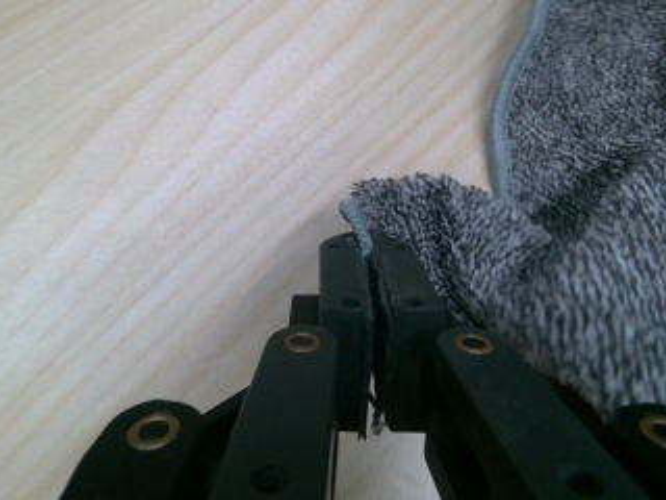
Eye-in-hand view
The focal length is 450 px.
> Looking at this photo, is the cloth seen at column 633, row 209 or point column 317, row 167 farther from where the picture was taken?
point column 317, row 167
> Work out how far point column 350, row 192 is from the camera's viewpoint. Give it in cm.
13.0 cm
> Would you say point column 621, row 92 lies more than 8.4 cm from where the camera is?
yes
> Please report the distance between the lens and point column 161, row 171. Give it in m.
0.128 m
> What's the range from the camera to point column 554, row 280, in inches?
3.6 in
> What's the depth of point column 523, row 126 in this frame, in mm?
132 mm
